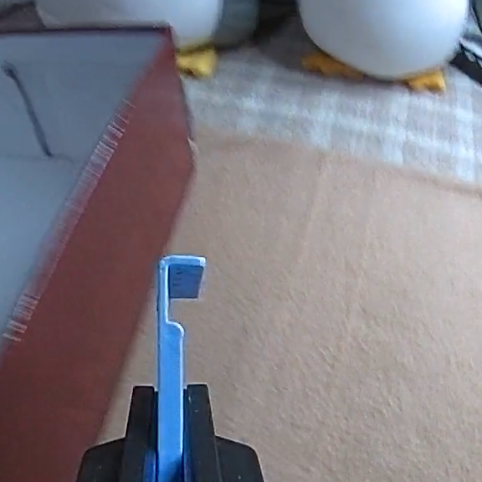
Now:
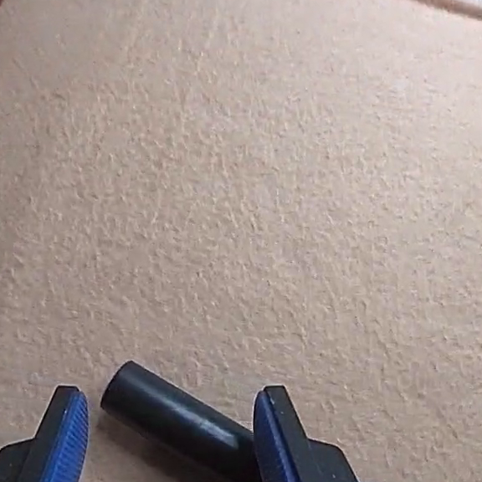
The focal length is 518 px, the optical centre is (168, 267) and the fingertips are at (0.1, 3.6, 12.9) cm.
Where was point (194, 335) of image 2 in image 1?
out of view
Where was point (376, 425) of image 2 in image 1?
out of view
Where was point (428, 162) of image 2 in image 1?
out of view
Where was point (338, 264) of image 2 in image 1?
[453, 442]
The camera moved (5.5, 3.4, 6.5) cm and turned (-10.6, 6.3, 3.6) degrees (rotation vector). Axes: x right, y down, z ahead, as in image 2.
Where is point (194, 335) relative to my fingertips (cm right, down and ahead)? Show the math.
In image 1: out of view, so can't triangulate
Estimated depth ≈ 15.3 cm
Right of the camera = (x − centre x) × depth ÷ focal length = (194 − 168) × 15.3 ÷ 518 = 0.8 cm
Down from the camera = (y − centre y) × depth ÷ focal length = (335 − 267) × 15.3 ÷ 518 = 2.0 cm
Offset = (right, down, depth) − fingertips = (0.8, 2.0, 15.3) − (0.1, 3.6, 12.9) = (0.7, -1.6, 2.4) cm
If I closed now, would that point be between the fingertips? no
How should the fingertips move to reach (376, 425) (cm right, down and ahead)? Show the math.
In image 1: out of view, so can't triangulate
Estimated depth ≈ 13.9 cm
Right of the camera ≈ 6.1 cm
Down from the camera ≈ 4.7 cm
Offset = (right, down, depth) − fingertips = (6.1, 4.7, 13.9) − (0.1, 3.6, 12.9) = (6.0, 1.1, 1.0) cm
If I closed now, would that point be between the fingertips? no
